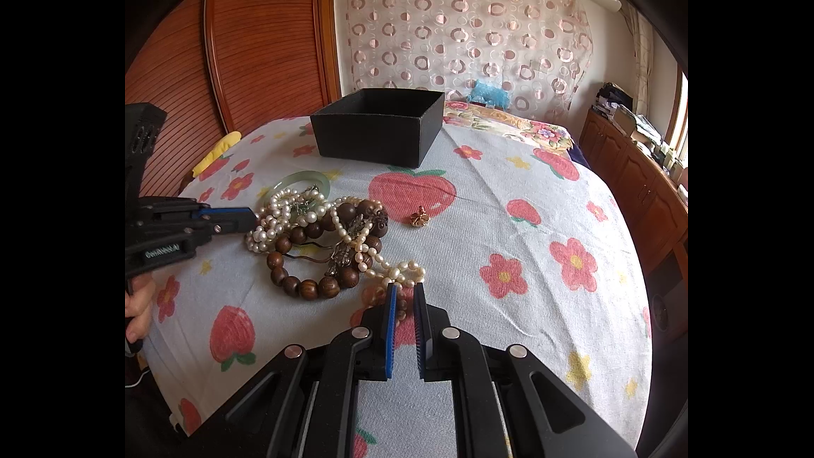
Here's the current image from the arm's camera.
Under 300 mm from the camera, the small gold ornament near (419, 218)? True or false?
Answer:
True.
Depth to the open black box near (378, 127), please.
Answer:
189 mm.
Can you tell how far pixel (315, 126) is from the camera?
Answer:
205 mm.
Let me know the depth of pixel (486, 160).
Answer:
229 mm.
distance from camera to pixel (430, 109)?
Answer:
191 mm.
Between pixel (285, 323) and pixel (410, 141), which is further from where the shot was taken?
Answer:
Pixel (410, 141).
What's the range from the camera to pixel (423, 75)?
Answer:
1585 mm.
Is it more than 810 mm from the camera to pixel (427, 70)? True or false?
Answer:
True.
